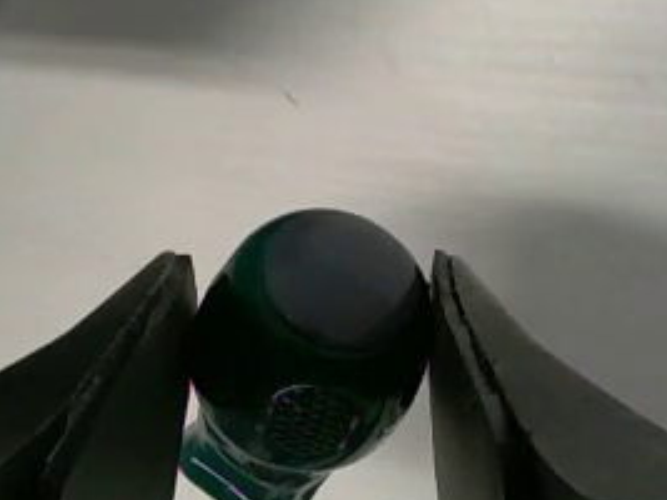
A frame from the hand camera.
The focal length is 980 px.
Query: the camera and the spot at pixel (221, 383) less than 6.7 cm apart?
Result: Nope
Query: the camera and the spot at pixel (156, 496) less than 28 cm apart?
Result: Yep
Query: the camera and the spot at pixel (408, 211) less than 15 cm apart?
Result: Nope
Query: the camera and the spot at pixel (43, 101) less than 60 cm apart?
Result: Yep
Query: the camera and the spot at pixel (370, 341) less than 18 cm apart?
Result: Yep
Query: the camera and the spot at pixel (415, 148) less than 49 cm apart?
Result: Yep
